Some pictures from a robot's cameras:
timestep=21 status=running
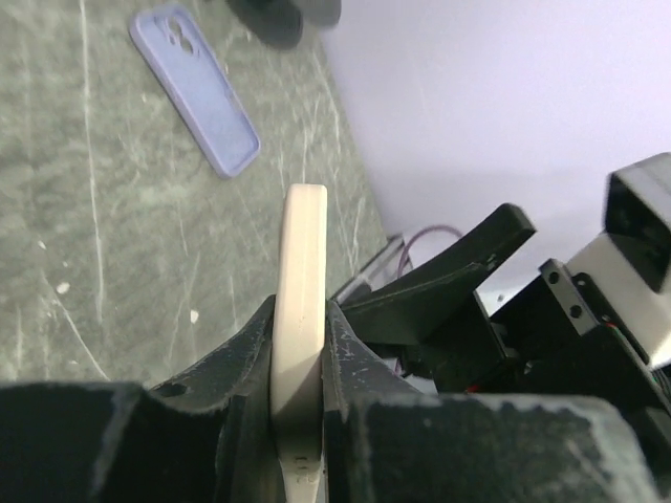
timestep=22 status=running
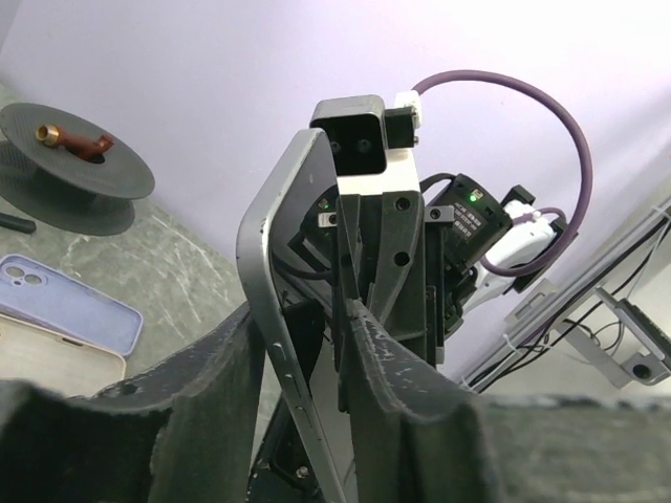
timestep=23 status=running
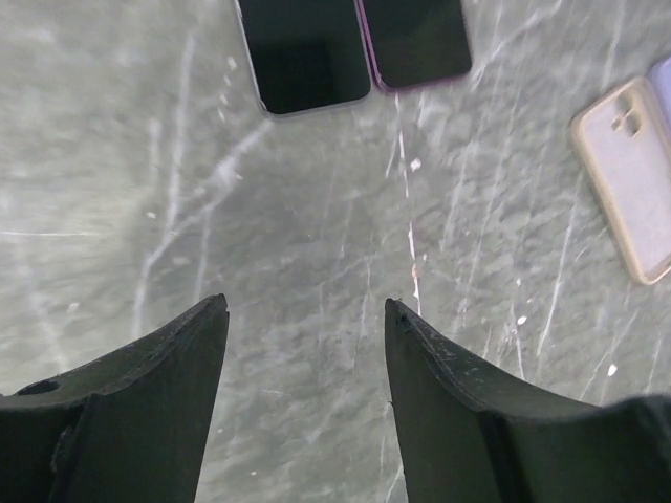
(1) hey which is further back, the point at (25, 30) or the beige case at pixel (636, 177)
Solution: beige case at pixel (636, 177)
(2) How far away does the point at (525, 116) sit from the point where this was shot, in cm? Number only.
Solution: 32.3
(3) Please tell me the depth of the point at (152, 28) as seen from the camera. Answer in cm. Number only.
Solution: 23.5
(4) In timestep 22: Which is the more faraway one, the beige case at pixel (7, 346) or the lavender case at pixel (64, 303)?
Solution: lavender case
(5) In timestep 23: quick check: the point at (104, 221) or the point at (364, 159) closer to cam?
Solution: point at (104, 221)
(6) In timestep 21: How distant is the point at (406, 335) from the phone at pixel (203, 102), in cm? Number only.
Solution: 29.6
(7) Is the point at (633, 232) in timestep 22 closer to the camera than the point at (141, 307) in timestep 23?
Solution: No.
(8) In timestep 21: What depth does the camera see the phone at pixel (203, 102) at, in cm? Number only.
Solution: 41.9
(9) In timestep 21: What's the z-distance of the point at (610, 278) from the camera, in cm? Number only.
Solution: 20.2
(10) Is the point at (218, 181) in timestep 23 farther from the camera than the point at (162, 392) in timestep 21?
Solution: Yes.
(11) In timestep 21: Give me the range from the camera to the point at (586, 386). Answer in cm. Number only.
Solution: 18.6
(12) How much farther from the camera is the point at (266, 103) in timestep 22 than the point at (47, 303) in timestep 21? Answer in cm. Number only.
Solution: 46.6
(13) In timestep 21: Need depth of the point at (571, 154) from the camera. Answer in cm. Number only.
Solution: 64.4
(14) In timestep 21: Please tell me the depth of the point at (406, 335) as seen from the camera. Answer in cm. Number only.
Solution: 25.7
